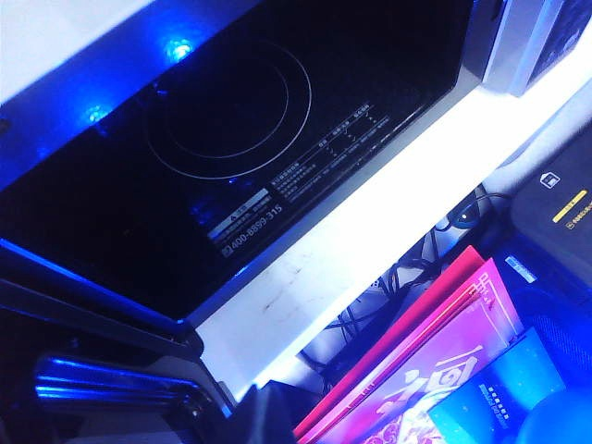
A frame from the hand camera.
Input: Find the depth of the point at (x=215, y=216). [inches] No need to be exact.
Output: 14 inches
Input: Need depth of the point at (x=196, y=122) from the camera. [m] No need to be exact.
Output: 0.39 metres
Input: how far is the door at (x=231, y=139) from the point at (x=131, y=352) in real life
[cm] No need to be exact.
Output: 21 centimetres
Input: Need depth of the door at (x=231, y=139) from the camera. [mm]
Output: 373 millimetres
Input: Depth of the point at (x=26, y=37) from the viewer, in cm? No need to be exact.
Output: 13 centimetres
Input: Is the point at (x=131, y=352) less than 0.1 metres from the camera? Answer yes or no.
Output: No
